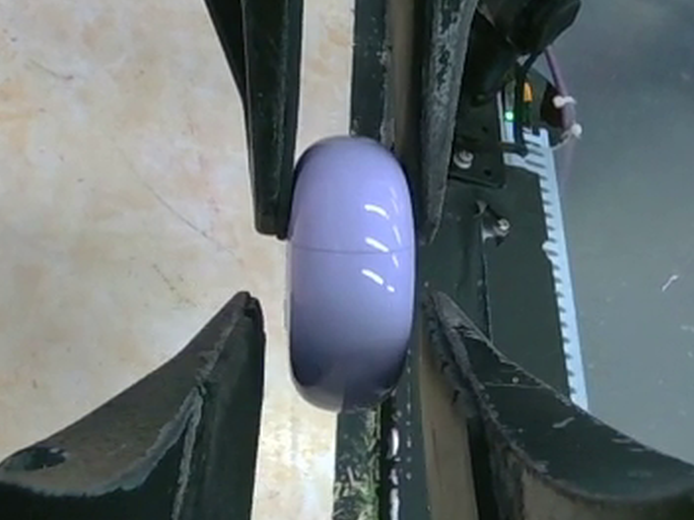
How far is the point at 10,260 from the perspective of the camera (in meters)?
0.381

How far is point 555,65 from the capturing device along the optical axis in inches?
24.25

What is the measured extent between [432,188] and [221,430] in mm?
57

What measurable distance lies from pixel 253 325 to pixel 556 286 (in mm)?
406

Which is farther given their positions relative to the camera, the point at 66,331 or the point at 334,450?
the point at 334,450

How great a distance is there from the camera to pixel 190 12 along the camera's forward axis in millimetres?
511

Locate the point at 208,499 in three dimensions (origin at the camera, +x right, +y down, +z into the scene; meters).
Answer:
(-0.016, 0.028, 0.091)

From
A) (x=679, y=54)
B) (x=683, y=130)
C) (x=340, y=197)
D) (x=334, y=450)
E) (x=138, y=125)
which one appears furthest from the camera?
(x=679, y=54)

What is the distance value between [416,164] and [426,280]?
34.3 centimetres

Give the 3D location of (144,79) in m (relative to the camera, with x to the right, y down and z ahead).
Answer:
(-0.125, -0.111, 0.469)

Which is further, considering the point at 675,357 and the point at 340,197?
the point at 675,357

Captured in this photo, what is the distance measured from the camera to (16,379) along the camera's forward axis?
13.99 inches

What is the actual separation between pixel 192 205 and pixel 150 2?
0.526 ft

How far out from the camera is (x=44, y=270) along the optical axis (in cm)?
38.6

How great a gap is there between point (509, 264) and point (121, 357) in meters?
0.251

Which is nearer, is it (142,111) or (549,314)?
(142,111)

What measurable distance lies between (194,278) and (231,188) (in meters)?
0.066

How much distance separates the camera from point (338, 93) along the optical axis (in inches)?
20.72

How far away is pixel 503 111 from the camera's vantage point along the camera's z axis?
0.577 metres

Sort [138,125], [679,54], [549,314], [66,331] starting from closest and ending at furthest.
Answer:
1. [66,331]
2. [138,125]
3. [549,314]
4. [679,54]

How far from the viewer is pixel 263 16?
11.9 cm

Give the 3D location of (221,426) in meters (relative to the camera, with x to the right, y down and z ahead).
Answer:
(-0.016, 0.021, 0.101)

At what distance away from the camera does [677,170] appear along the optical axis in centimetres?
62.3
